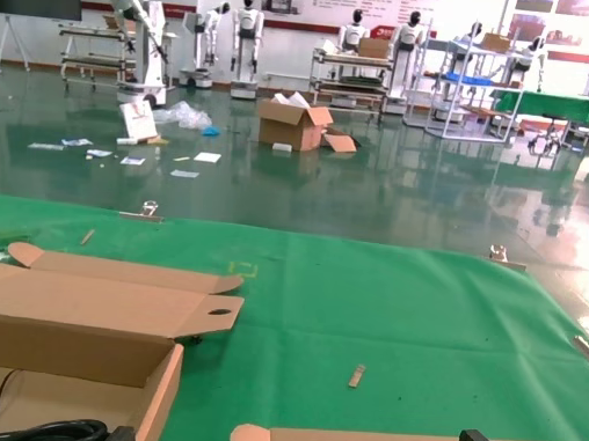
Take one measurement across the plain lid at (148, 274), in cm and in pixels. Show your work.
Actual size ≈ 28.8 cm
Edges: (10, 253), (235, 288)
Size in pixels = √((235 − 10)² + (288 − 253)²) = 228 px
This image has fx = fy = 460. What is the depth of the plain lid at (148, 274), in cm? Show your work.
Depth = focal length × actual size ÷ size in pixels = 460 × 28.8 ÷ 228 = 58.1 cm
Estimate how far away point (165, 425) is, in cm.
36.8
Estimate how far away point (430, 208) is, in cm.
322.6
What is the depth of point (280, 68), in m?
5.806
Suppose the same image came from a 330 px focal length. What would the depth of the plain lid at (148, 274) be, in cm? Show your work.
Depth = focal length × actual size ÷ size in pixels = 330 × 28.8 ÷ 228 = 41.7 cm
